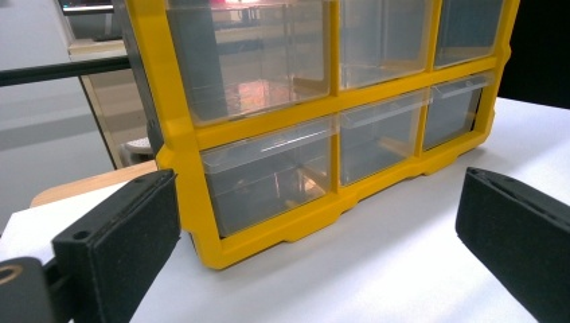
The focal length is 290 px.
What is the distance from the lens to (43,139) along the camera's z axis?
1.11 meters

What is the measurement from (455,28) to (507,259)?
0.964 feet

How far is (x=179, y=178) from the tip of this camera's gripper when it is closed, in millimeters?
107

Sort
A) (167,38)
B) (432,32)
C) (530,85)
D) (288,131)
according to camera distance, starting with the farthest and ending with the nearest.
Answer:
(530,85)
(432,32)
(288,131)
(167,38)

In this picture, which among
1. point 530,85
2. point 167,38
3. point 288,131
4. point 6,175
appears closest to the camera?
point 167,38

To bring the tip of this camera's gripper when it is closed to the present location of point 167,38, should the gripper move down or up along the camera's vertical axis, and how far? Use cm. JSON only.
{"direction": "up", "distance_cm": 7.4}

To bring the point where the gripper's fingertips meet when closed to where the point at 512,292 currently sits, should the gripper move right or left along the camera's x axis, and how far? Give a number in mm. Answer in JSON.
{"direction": "right", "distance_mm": 51}

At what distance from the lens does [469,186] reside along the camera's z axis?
89 millimetres

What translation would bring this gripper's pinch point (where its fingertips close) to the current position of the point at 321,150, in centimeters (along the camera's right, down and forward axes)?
(2.2, -1.8, 14.5)

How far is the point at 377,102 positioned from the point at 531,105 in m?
0.46

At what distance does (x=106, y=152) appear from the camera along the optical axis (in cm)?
125.0

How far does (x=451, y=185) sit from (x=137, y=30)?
12.99 inches

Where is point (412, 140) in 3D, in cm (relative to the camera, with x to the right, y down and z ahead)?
(14.1, -2.4, 32.5)

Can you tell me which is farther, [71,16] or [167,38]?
[71,16]

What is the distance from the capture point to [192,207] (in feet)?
0.65

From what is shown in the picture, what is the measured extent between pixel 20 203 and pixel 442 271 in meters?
1.49

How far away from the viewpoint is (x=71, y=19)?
1.53 m

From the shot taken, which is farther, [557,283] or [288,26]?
[288,26]

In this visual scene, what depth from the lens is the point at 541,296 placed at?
7.0 cm

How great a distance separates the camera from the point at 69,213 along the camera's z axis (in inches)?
12.80

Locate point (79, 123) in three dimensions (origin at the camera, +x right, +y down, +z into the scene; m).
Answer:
(-0.825, -0.155, 1.162)

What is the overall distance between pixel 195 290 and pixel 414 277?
0.552ft

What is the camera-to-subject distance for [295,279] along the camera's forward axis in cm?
22.8

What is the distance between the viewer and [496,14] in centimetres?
32.1

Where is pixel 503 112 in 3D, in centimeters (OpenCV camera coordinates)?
(38.4, -8.7, 51.0)

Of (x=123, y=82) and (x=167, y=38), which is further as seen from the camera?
(x=123, y=82)
